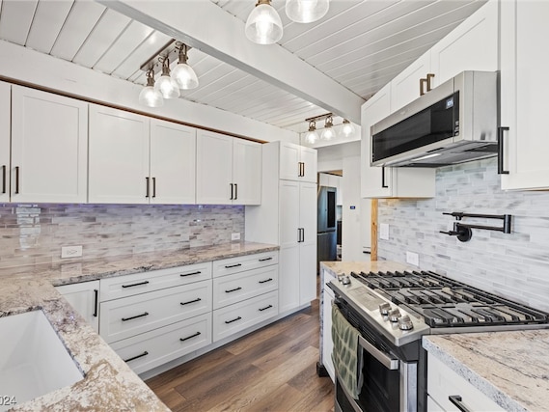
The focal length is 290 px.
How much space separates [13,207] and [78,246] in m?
0.53

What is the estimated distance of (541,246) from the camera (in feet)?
4.34

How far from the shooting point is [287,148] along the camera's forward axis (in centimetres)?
349

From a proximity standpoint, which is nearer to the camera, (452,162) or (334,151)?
(452,162)

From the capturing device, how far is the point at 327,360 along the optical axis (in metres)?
2.22

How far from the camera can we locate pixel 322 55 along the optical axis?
214 cm

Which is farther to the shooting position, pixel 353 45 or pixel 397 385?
pixel 353 45

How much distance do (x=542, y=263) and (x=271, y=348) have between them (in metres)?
2.23

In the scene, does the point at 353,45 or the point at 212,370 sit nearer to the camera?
the point at 353,45

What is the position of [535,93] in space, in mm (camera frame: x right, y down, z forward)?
(896, -389, 1001)

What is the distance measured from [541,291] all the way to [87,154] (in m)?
2.94

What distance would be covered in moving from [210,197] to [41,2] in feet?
6.30

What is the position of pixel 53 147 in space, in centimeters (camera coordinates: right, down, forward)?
(-161, -43, 207)

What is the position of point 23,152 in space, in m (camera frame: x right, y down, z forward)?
(-1.72, -0.36, 1.94)

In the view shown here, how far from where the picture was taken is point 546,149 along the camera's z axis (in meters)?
0.95

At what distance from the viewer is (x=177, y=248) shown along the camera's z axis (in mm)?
3066

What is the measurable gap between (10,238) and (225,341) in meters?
1.99

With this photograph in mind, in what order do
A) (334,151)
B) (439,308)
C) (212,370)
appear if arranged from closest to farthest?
(439,308), (212,370), (334,151)

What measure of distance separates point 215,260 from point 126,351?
38.8 inches

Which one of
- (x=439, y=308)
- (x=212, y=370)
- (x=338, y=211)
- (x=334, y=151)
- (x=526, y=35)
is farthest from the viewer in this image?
(x=338, y=211)

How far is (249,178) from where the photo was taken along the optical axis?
3.48m

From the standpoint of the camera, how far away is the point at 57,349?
3.34 ft

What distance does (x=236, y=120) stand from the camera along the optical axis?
352 cm
